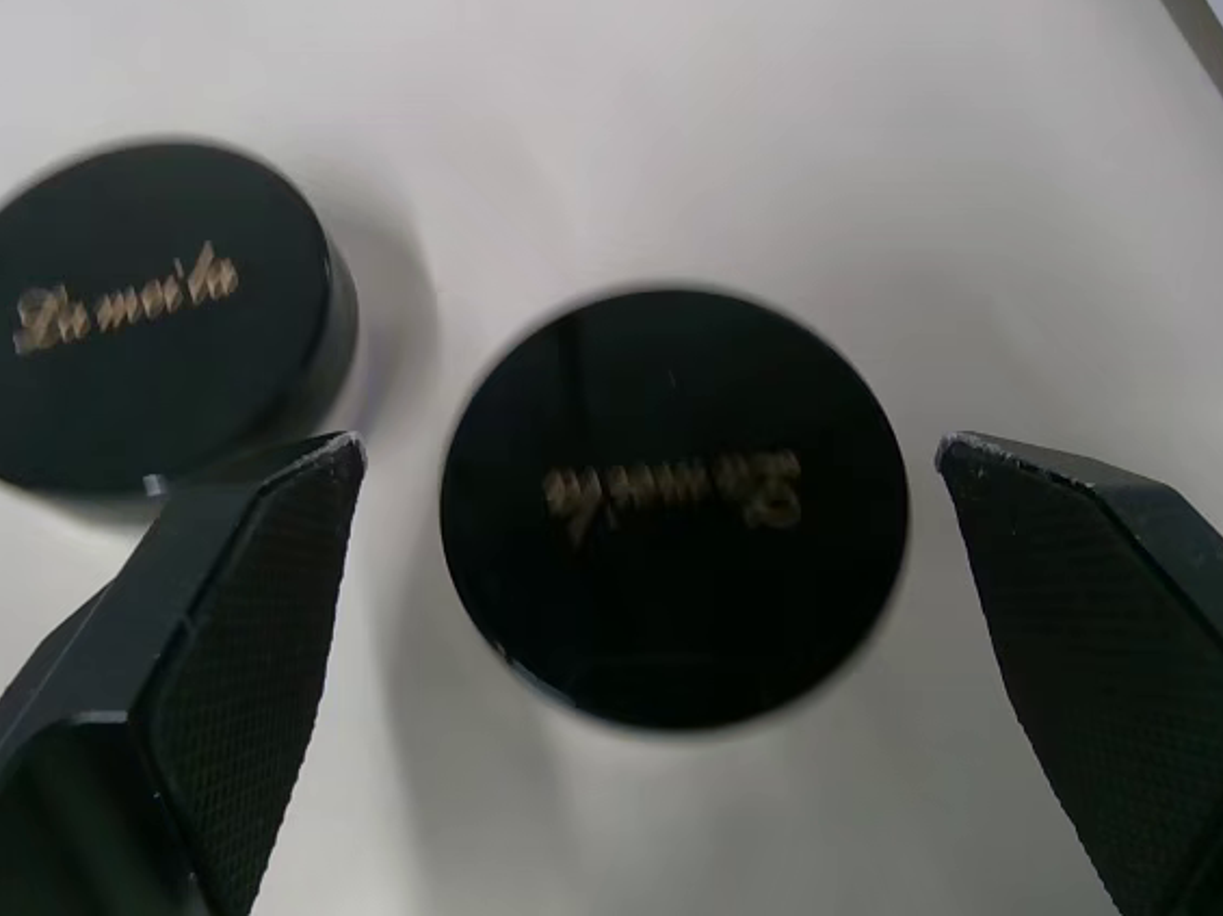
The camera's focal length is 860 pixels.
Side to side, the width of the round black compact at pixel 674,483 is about 1.9 inches.
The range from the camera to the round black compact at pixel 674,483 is 3.5 inches.
